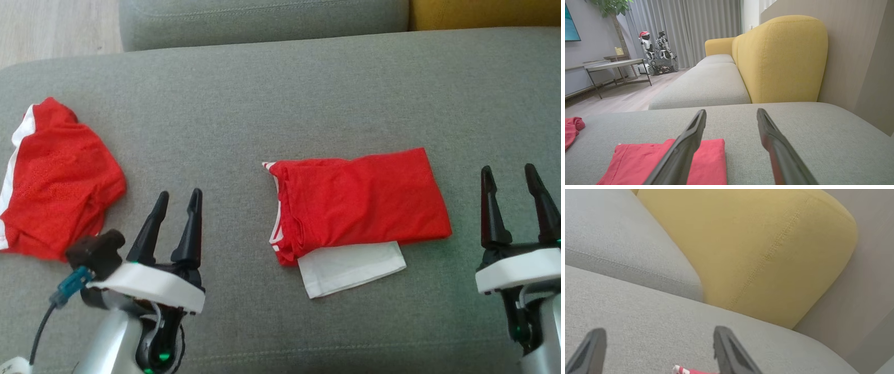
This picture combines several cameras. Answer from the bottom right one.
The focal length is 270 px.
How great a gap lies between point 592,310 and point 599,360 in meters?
0.242

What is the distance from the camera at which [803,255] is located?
76.6 cm

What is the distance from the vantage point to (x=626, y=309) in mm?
344

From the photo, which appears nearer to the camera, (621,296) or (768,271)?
(621,296)

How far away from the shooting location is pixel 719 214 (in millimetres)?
891

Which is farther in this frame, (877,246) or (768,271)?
(877,246)

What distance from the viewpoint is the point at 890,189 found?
2.926 feet

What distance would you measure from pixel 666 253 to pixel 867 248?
56.6 centimetres

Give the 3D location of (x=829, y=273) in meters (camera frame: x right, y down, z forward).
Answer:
(0.267, -0.019, 0.850)

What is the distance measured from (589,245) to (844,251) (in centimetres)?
65.9

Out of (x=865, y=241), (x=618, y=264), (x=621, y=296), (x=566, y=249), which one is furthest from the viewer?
(x=865, y=241)

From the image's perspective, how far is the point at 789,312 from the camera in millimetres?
871

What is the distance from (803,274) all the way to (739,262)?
0.171 metres

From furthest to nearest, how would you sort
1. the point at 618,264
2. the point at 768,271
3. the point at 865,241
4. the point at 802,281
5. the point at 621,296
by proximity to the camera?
1. the point at 865,241
2. the point at 802,281
3. the point at 768,271
4. the point at 618,264
5. the point at 621,296

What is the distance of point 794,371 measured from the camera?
45.7 cm

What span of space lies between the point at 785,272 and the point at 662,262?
317mm

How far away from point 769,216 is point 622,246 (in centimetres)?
37.4

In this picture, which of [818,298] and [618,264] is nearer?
[618,264]

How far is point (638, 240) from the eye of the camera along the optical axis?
27.05 inches

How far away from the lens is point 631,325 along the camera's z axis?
0.316 meters

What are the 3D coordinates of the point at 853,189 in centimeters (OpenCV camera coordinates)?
(36.7, -27.4, 97.0)

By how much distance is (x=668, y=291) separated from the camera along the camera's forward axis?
0.671m

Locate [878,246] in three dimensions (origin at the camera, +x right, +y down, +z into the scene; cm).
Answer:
(39.6, -9.0, 87.0)
